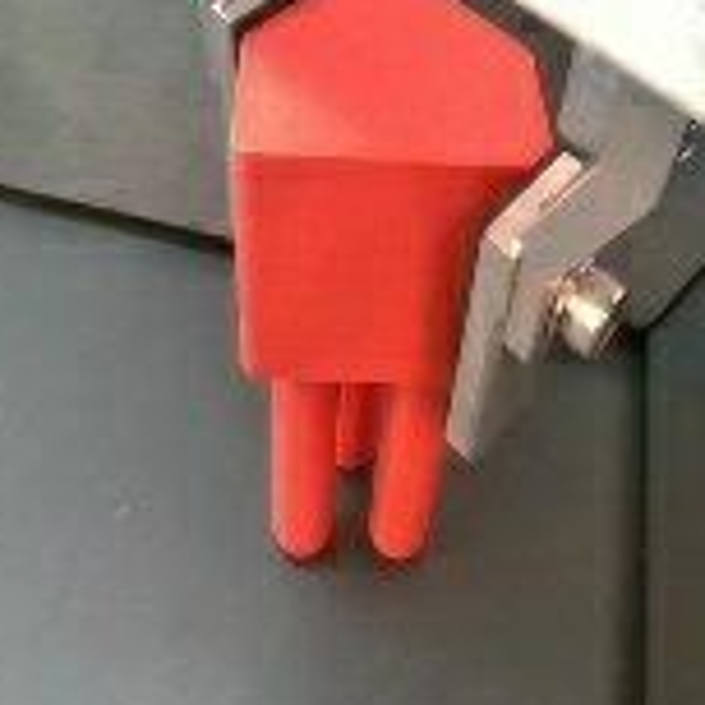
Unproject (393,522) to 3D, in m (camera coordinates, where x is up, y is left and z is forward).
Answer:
(-0.033, -0.011, 0.187)

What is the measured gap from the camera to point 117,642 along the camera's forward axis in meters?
0.182

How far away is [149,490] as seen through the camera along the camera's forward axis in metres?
0.208

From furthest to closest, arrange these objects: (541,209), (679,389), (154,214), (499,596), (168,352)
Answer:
(154,214), (168,352), (679,389), (499,596), (541,209)

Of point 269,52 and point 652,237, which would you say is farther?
point 652,237

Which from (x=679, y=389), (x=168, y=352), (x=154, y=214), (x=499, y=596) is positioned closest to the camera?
(x=499, y=596)

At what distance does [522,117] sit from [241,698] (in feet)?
0.394

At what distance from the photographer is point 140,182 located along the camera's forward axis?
0.264 metres

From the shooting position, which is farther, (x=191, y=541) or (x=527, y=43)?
(x=527, y=43)

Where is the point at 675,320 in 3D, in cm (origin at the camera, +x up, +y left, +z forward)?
(0.7, -10.1, 23.2)

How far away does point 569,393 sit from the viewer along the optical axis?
0.234 meters

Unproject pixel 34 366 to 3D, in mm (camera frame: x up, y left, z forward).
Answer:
(-3, 105, 234)

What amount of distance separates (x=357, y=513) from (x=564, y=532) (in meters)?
0.059

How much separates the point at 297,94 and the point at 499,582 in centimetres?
11.6

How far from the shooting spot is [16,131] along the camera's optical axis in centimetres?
27.1

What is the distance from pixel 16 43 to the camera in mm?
268

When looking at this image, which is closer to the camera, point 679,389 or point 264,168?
point 264,168

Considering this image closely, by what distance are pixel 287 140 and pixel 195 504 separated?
108 millimetres

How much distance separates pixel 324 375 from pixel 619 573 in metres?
0.103

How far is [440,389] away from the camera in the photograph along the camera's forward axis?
159 millimetres

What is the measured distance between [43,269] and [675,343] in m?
0.215

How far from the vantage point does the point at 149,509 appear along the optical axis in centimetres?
20.5

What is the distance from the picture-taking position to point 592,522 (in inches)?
8.16
